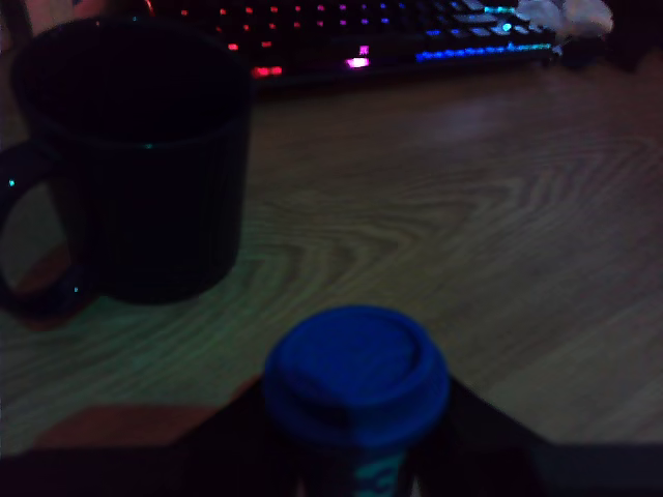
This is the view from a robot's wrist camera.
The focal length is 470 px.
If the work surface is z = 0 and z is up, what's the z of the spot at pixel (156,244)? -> 2 in
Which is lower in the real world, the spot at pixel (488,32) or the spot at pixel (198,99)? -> the spot at pixel (488,32)
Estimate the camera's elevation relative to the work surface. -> 8 in
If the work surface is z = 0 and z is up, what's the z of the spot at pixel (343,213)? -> 0 in
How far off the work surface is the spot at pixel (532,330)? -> 0 in
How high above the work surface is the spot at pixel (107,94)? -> 3 in
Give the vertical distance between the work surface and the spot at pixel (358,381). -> 5 in
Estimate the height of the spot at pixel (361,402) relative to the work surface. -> 5 in
